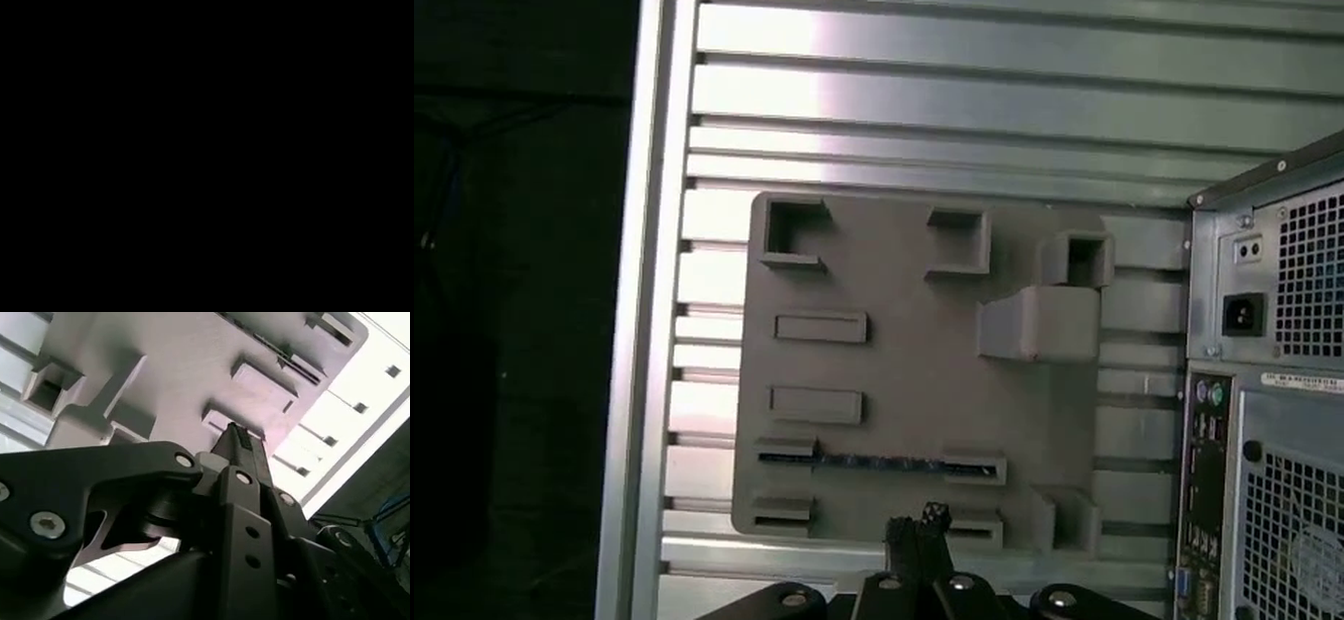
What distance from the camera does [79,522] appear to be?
7.8 cm

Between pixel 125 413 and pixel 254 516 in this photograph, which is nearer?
pixel 254 516

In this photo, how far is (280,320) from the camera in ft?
1.020

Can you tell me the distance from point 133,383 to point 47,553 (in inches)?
11.33

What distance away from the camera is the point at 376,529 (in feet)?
4.501

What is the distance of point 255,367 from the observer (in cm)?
32.5

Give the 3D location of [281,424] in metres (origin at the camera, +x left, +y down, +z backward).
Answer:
(-0.068, -0.037, -0.355)

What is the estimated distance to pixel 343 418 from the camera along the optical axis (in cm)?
35.8

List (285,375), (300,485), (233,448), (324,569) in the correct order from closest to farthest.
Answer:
(324,569)
(233,448)
(285,375)
(300,485)

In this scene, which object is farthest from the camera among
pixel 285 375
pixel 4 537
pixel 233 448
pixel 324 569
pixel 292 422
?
pixel 292 422

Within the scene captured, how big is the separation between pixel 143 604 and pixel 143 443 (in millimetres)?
53

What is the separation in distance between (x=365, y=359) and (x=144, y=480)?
0.946 ft

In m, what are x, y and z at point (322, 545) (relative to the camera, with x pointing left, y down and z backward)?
(-0.034, 0.023, -0.114)

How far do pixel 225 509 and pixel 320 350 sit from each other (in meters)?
0.261

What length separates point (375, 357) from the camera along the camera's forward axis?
1.082 feet

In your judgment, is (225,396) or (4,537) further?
(225,396)

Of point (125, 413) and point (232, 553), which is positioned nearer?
point (232, 553)

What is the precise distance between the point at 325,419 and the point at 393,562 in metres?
0.967

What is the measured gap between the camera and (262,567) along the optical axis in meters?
0.083

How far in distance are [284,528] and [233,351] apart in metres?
0.242

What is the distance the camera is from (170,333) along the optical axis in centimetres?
32.0

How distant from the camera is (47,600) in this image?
2.91 inches

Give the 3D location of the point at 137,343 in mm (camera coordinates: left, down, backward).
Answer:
(54, -98, -325)
